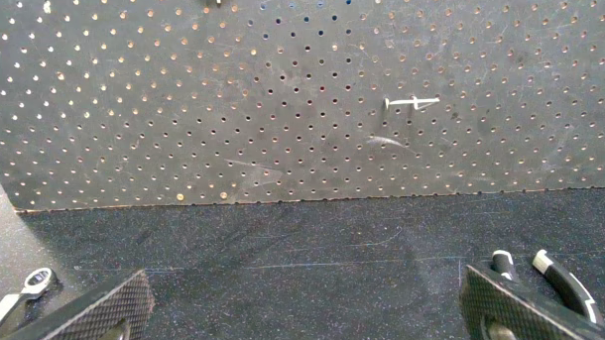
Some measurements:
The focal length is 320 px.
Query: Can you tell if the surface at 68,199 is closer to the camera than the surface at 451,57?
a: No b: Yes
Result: a
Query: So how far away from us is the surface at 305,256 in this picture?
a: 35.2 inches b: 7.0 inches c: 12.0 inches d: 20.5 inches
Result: c
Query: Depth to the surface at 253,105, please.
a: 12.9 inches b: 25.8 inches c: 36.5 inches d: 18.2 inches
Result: a
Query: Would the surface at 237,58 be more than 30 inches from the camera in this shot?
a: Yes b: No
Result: b
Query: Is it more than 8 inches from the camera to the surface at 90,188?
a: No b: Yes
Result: b
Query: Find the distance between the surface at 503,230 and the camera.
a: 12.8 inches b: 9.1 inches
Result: a
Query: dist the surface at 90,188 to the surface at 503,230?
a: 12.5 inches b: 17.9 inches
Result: b
